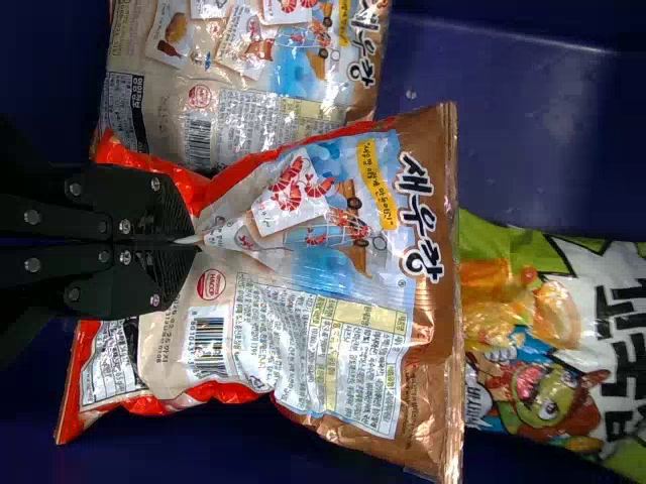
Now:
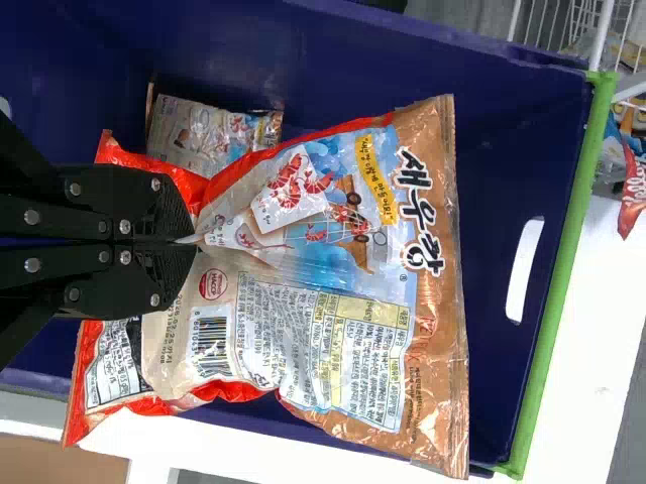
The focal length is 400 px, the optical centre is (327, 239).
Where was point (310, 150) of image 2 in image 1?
moved
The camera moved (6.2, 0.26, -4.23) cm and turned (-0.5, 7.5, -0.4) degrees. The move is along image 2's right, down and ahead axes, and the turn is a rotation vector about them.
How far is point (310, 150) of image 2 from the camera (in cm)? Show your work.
Match in image 1: it moved, so can't triangulate
Depth ≈ 15.4 cm
